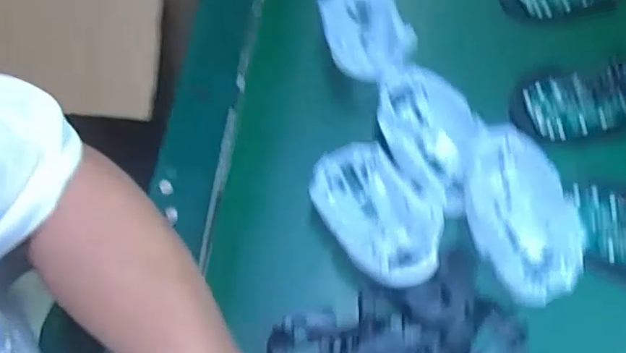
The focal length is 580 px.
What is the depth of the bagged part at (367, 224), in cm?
41.6
